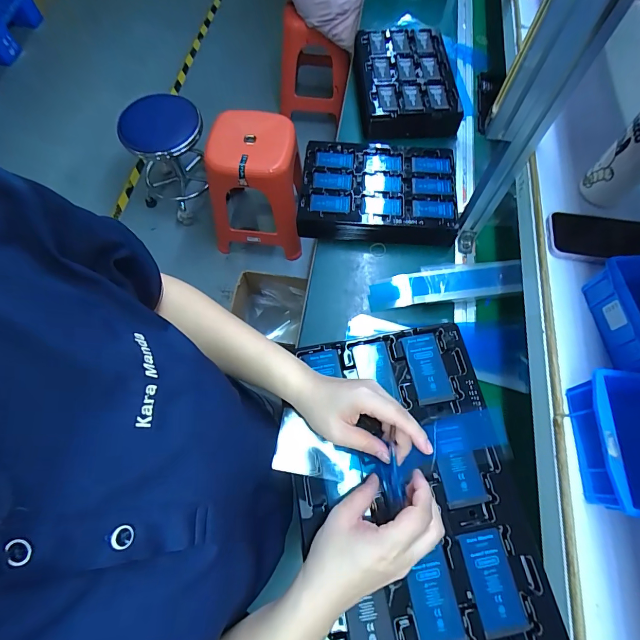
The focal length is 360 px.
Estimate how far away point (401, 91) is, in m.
0.904
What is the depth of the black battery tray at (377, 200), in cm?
80.5
